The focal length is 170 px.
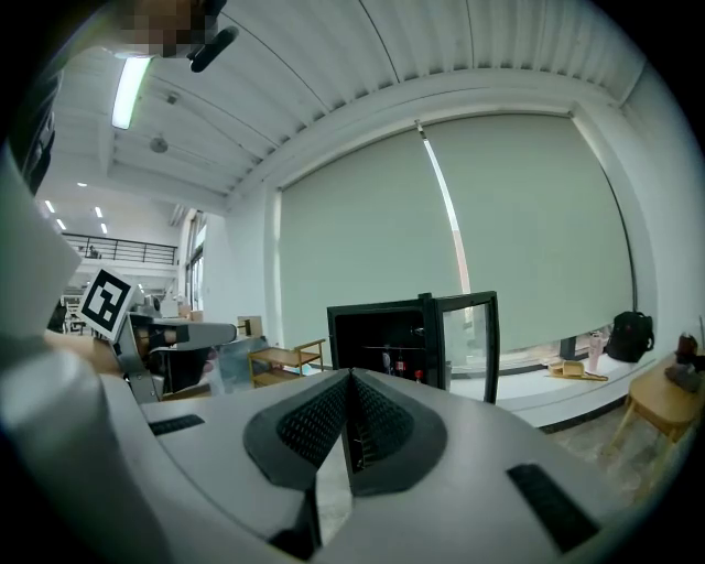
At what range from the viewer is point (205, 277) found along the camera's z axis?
2.62 meters

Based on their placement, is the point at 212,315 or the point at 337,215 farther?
the point at 212,315

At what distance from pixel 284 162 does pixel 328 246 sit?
122.4 centimetres

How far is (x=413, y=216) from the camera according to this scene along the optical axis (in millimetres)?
1184

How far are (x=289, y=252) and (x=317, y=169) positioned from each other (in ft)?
3.36

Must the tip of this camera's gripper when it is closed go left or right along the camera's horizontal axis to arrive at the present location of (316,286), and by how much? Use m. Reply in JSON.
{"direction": "left", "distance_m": 0.326}

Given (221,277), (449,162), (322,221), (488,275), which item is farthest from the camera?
(221,277)

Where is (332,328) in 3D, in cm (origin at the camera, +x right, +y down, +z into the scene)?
(-7.5, 16.7, 61.8)

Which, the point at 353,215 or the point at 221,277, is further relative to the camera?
the point at 221,277

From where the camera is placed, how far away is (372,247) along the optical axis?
1.32m

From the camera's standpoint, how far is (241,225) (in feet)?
6.45

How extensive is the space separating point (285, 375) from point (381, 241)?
145.1 cm

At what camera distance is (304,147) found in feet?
4.80

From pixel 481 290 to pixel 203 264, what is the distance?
14.296 ft

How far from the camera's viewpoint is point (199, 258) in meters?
3.74

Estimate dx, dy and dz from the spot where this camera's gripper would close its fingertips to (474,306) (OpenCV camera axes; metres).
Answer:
(0.441, 0.024, 0.401)

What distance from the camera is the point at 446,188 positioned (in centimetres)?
106.7

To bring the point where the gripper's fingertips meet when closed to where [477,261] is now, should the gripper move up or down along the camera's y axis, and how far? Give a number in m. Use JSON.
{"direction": "up", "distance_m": 0.214}

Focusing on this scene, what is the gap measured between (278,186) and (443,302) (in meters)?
2.32

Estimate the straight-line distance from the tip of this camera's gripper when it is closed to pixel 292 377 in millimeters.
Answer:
1519

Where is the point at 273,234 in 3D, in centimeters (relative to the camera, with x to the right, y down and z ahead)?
(-91.8, -60.2, 180.1)

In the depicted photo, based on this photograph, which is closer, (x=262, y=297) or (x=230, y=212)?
(x=262, y=297)

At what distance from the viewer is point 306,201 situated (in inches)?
66.46

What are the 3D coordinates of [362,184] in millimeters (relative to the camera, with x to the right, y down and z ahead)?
(103, -929, 1389)

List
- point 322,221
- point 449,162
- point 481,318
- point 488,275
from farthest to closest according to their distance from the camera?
point 322,221, point 449,162, point 488,275, point 481,318

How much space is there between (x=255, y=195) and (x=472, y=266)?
8.293 feet

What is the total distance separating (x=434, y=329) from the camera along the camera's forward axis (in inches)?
15.46
